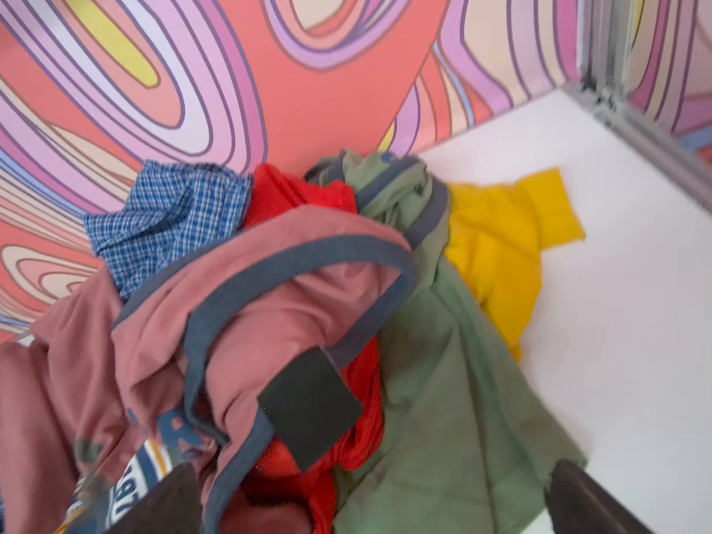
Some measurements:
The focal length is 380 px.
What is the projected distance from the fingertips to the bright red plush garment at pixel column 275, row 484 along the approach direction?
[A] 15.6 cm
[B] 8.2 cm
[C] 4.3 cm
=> B
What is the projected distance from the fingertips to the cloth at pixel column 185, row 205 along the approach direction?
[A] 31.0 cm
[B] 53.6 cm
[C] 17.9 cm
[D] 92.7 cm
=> C
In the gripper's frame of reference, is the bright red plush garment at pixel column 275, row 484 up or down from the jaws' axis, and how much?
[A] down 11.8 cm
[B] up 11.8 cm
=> A
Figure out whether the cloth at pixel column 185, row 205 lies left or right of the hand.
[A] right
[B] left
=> B
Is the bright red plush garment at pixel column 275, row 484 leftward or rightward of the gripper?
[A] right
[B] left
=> B
